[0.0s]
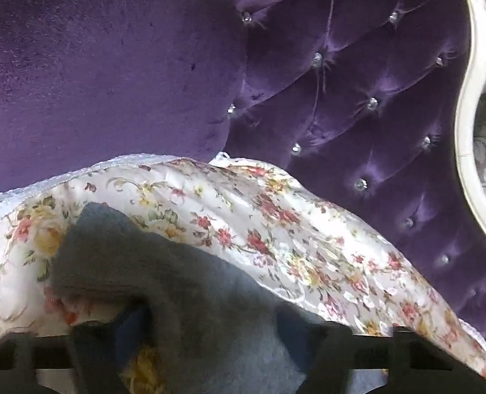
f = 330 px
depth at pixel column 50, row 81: 15.9 cm
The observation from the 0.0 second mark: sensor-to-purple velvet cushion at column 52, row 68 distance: 15.7 cm
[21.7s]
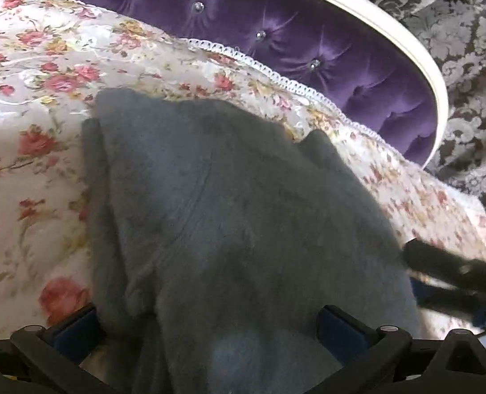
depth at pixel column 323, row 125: 39.8 cm
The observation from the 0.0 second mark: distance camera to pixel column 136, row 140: 23.9 cm
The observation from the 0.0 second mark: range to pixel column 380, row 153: 41.6 cm
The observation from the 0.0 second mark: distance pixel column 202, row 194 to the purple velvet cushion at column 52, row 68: 14.1 cm
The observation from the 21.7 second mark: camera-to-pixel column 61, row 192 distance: 15.1 cm
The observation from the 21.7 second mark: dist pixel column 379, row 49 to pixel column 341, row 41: 7.5 cm
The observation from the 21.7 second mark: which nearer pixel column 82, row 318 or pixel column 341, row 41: pixel column 82, row 318
